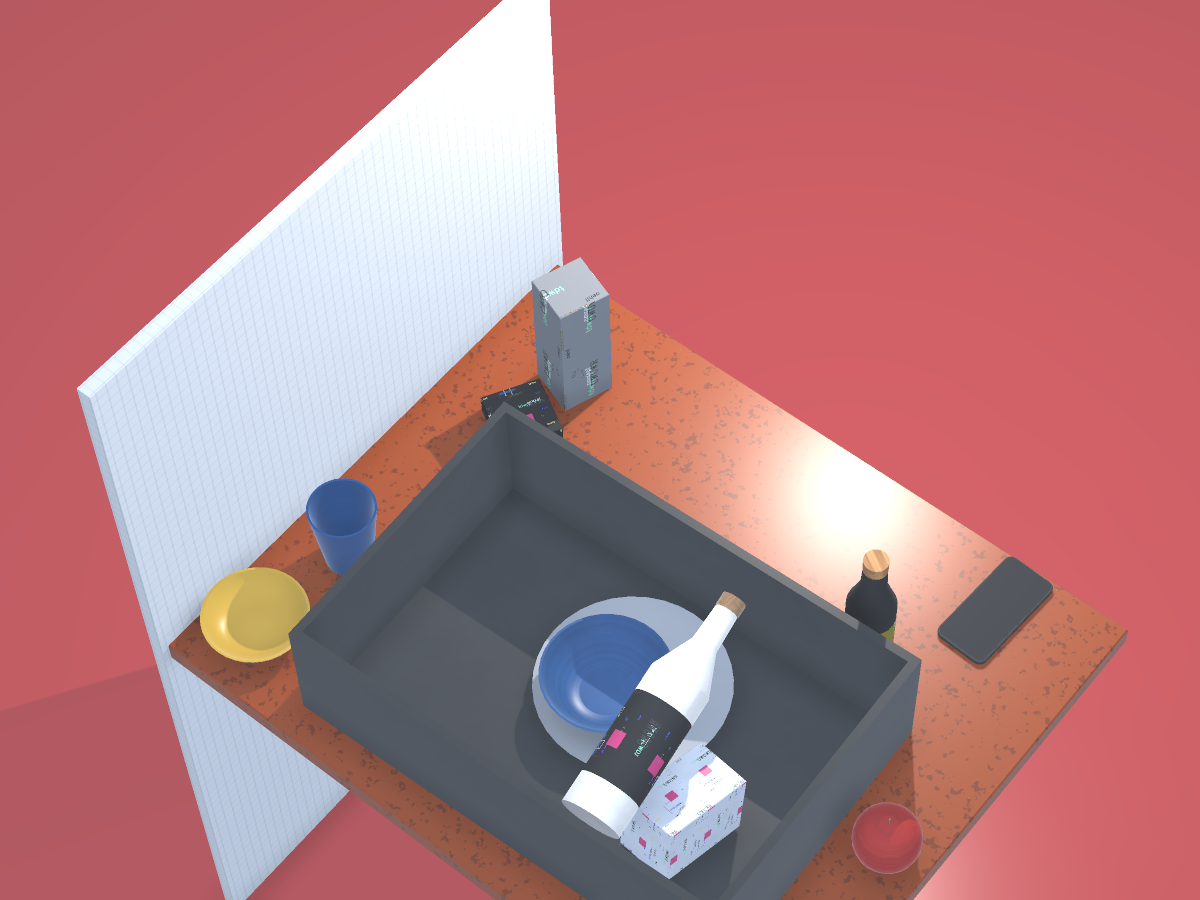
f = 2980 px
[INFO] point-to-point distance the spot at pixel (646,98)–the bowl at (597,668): 1.7 meters
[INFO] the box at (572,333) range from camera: 3.6 meters
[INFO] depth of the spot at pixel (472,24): 5.1 meters
